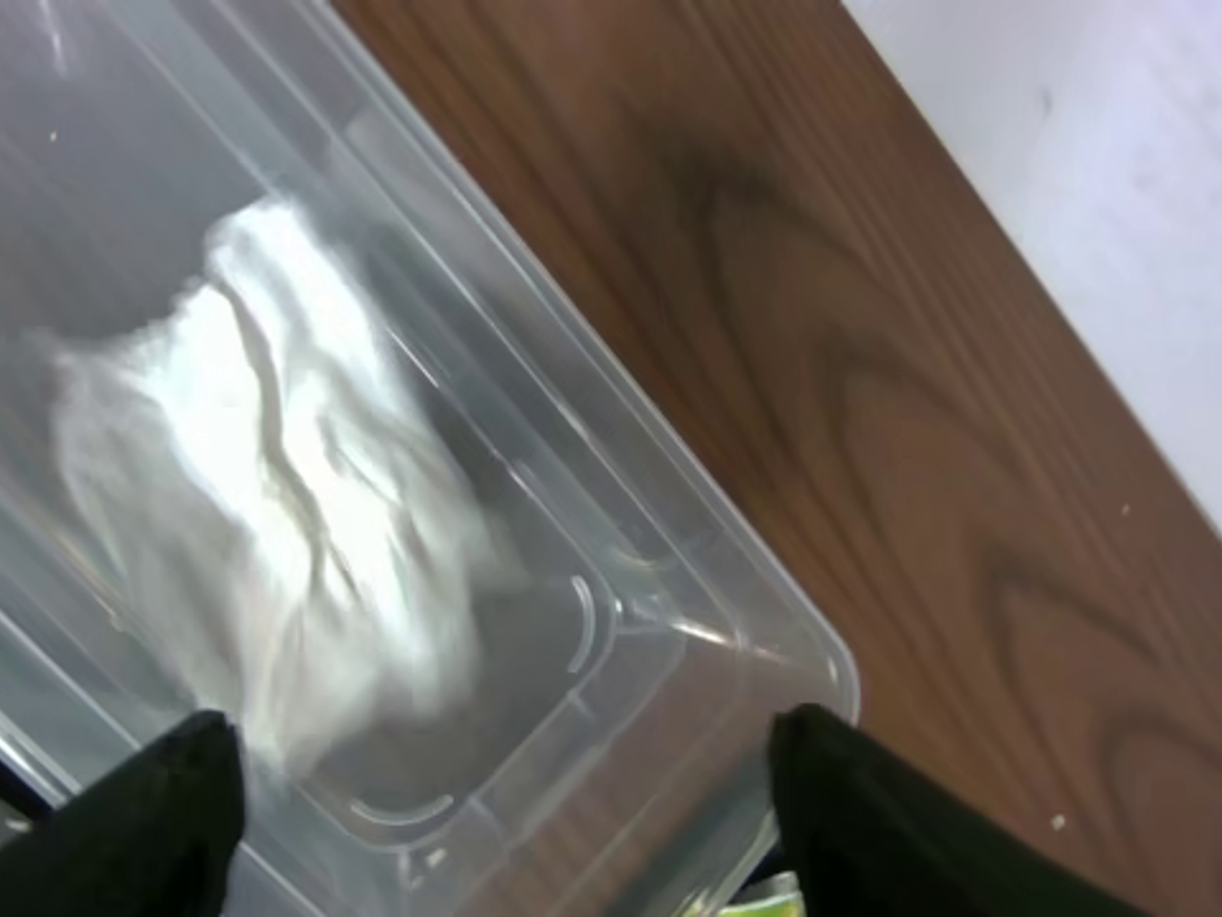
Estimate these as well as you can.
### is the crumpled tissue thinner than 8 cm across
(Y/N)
N.

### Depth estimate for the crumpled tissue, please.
24.7 cm.

